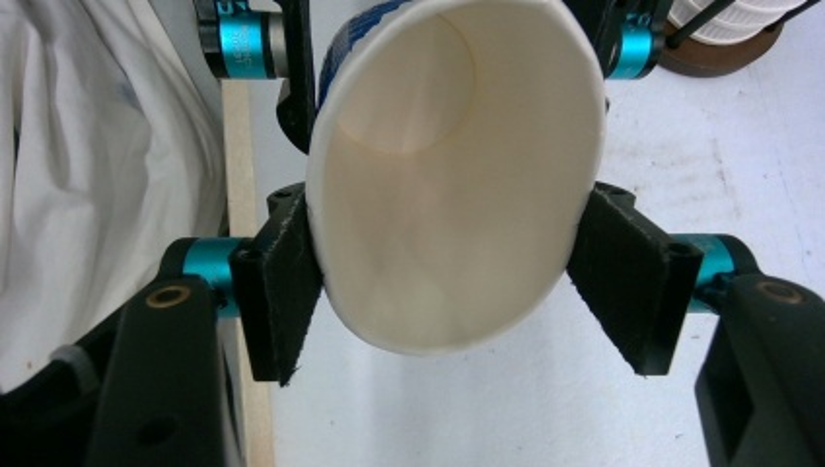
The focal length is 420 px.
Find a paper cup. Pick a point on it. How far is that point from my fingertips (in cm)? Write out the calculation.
Where the fingertips would meet: pixel (445, 257), depth ~ 11.2 cm
Paper cup: pixel (460, 133), depth ~ 13.6 cm
Forward = object depth - fingertip depth = 13.6 - 11.2 = 2.4 cm
Right of the fingertips ~ 0.7 cm
Down from the fingertips ~ -3.9 cm
Total distance = sqrt(forward**2 + right**2 + down**2) = sqrt(2.4**2 + 0.7**2 + (-3.9)**2) = 4.6 cm
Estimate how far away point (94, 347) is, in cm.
6.4
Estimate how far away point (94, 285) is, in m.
0.24
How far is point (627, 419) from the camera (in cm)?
21.7
